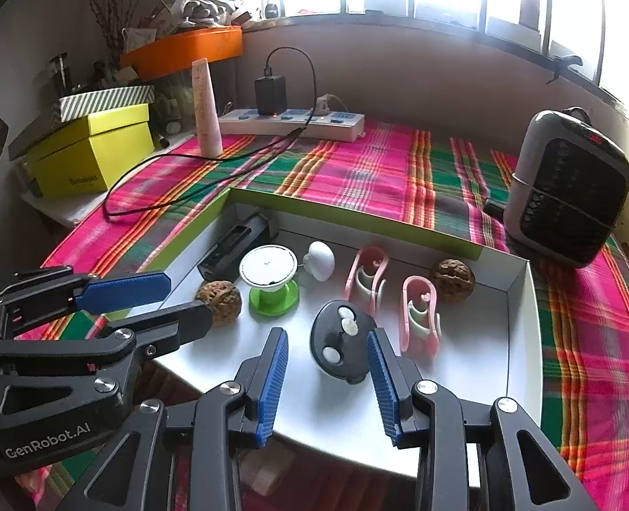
Point 253,41: less than 0.2m from camera? (Y/N)
N
Seen from the camera, which is farther off, point 426,476 or point 494,177?
point 494,177
Could you work out the distance between point 494,177 and point 390,353 (metres)? Digits only.
0.342
I need to know which is nearer the camera, point 406,158 or point 219,283.
point 219,283
how far away is point 194,249 from the camera in this shot
In metres, please. Digits only.
0.199
